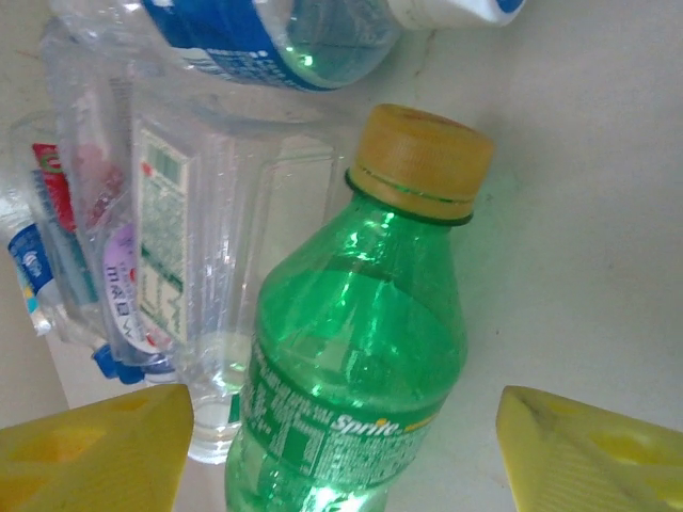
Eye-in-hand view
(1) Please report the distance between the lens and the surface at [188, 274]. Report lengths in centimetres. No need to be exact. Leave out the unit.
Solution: 13
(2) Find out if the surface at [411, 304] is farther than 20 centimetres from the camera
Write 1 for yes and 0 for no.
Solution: 0
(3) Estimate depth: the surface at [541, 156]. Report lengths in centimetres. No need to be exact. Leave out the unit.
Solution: 11
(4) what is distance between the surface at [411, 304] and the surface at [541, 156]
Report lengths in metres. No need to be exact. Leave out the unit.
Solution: 0.05
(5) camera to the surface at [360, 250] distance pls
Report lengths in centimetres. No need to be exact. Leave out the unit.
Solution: 10
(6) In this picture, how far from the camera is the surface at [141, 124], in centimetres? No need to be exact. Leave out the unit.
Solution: 12
